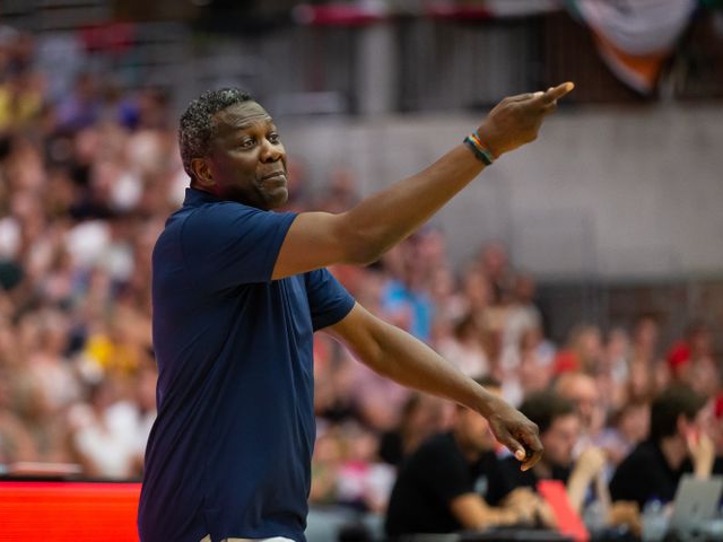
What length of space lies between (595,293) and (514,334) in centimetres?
264

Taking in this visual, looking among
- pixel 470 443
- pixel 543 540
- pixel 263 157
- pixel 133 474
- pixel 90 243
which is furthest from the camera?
pixel 90 243

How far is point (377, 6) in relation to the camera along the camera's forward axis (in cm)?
3206

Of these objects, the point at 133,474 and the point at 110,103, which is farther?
the point at 110,103

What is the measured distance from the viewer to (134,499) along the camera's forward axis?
35.7ft

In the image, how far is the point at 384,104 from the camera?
1264 inches

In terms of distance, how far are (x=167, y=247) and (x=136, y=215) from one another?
19.3 m

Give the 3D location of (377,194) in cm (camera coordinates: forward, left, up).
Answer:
(794, -4, 19)

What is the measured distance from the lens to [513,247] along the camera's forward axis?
30456 mm

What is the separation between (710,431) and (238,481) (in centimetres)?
1144

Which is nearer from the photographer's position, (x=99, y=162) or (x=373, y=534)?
(x=373, y=534)

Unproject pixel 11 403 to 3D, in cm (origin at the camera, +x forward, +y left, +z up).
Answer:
(2206, 237, -90)

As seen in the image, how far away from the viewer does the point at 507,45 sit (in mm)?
31878

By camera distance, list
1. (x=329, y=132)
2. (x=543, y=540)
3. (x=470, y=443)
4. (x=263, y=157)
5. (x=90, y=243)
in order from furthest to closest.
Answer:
(x=329, y=132) → (x=90, y=243) → (x=470, y=443) → (x=543, y=540) → (x=263, y=157)

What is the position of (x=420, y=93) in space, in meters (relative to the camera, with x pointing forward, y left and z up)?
(32.10, -0.59, 1.76)

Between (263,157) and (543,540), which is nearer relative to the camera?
(263,157)

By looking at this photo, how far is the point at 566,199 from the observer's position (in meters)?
31.2

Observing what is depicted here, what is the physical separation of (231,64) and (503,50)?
2718 millimetres

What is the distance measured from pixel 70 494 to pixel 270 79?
21.8 metres

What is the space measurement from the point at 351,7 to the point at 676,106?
138 inches

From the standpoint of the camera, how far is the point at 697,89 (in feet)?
102

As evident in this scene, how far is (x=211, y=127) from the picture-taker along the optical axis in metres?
8.87

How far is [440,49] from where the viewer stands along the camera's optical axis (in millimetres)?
32064
